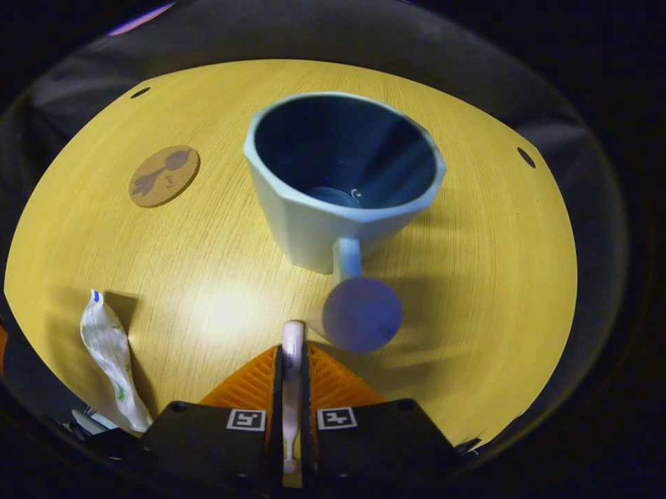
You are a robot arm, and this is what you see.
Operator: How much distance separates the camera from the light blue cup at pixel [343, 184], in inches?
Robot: 6.3 inches
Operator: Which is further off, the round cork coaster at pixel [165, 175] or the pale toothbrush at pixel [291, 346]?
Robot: The round cork coaster
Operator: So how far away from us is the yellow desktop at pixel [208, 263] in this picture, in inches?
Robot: 5.7 inches
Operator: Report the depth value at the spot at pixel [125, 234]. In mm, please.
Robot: 137 millimeters
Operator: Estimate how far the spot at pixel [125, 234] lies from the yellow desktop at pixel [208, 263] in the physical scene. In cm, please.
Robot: 10.1 centimeters
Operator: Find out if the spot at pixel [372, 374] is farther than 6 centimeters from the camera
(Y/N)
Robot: Y
